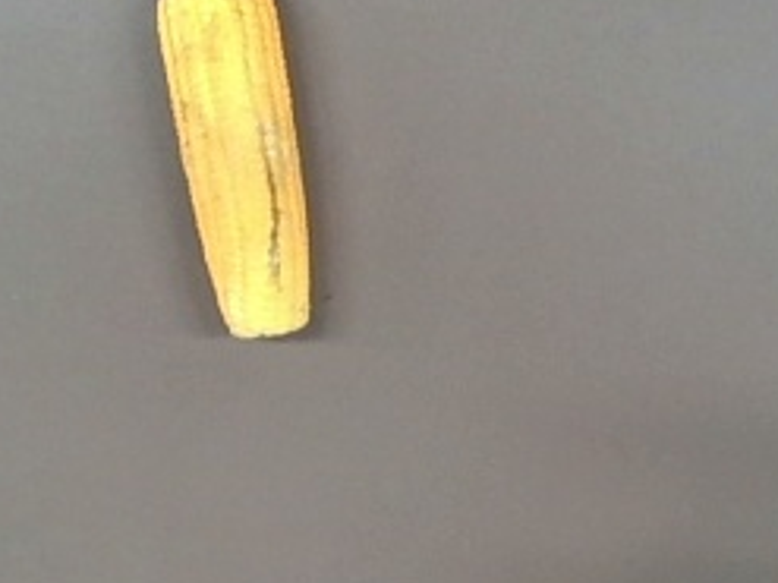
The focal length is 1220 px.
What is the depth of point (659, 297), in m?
0.56
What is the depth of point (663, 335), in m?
0.56
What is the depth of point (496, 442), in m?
0.57
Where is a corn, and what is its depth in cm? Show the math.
Position in the image: (234, 152)
Edge pixels: (182, 162), (297, 142)
Span in pixels = √((297 − 182)² + (162 − 142)²) = 117 px
Physical span ≈ 4.8 cm
Depth = focal length × physical span / span in pixels = 1220 × 4.8 / 117 = 50.1 cm
